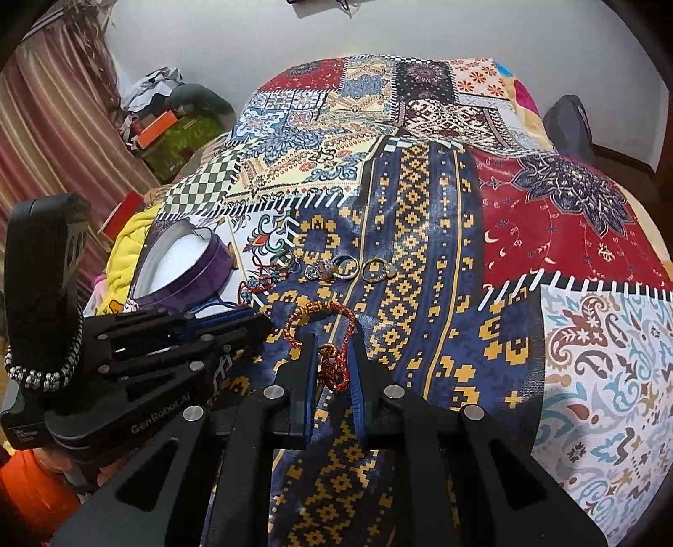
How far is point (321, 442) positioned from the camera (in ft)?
0.384

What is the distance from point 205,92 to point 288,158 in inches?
62.11

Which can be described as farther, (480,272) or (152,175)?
(152,175)

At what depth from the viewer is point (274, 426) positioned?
2.58 inches

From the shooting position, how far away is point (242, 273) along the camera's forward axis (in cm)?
21.2

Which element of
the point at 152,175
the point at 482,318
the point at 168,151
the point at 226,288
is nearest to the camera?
the point at 482,318

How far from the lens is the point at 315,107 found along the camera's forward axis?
20.64 inches

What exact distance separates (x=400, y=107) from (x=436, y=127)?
110 millimetres

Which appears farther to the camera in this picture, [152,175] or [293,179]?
[152,175]

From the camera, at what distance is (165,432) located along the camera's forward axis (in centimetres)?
5.4

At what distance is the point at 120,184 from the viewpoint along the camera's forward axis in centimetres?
130.8

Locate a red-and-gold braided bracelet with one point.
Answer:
(332, 309)

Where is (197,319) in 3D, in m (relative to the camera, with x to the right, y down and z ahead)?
(-0.085, 0.027, 0.153)

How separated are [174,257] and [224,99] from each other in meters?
1.680

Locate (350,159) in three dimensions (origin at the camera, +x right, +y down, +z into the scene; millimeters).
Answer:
(20, -108, 219)

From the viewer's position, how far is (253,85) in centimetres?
124.3

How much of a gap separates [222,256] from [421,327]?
0.536 ft

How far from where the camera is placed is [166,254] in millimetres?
235
